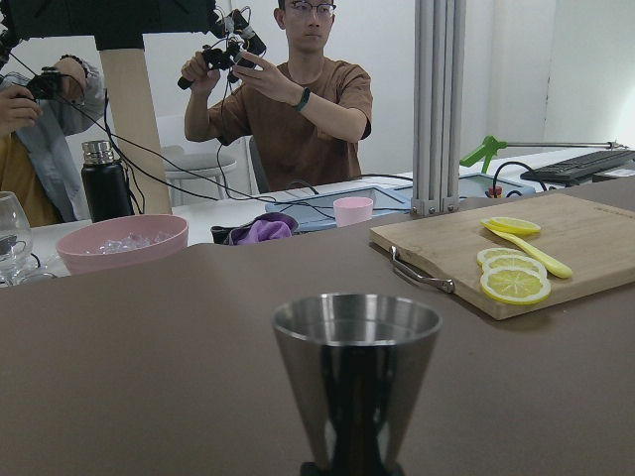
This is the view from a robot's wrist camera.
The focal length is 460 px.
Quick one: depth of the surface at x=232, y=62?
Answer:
Roughly 117 centimeters.
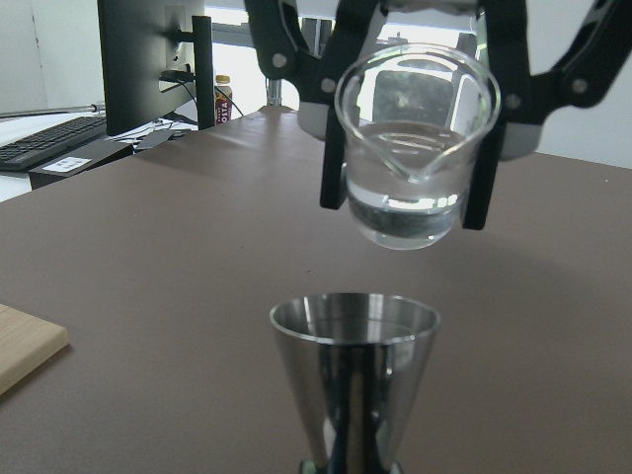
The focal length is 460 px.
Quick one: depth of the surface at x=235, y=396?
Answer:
Roughly 36 centimeters.
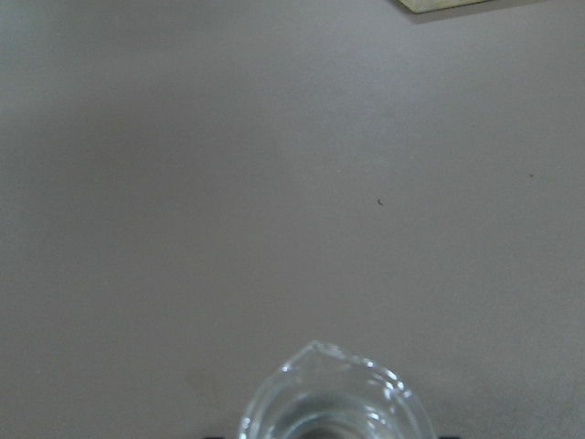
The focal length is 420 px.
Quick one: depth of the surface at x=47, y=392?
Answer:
Roughly 18 centimeters.
